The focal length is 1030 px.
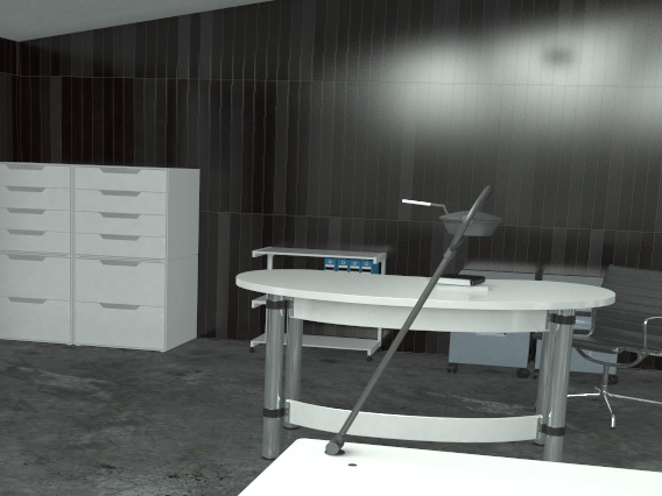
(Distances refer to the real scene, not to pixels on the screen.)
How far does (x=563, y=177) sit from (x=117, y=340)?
9.95 feet

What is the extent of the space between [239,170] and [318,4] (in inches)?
47.1

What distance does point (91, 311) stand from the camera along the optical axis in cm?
667

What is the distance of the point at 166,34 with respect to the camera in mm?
7054

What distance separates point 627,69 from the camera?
6.45m

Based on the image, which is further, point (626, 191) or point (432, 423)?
point (626, 191)

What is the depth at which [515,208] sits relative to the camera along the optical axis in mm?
6637

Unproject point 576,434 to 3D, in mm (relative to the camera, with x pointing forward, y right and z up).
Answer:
(4846, 1163, -886)

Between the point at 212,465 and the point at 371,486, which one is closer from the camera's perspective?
the point at 371,486

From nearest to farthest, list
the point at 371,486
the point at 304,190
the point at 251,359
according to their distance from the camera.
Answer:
the point at 371,486 → the point at 251,359 → the point at 304,190

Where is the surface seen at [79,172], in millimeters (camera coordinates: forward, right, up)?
(6607, -1591, 473)

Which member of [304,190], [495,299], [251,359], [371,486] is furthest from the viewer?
[304,190]

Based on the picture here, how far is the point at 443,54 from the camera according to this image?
6.68 metres

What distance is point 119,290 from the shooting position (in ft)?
21.7

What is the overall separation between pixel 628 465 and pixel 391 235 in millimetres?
2796

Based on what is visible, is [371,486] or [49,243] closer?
[371,486]

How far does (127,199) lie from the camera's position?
6.55 metres

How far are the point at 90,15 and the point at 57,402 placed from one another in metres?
2.74

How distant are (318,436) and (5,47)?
3.93m

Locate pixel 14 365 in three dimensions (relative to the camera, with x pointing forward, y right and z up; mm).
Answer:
(6020, -1853, -686)

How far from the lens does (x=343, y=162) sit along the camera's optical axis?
22.5 ft

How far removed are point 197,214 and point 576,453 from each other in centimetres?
342

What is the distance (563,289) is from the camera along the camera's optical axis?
14.3 feet
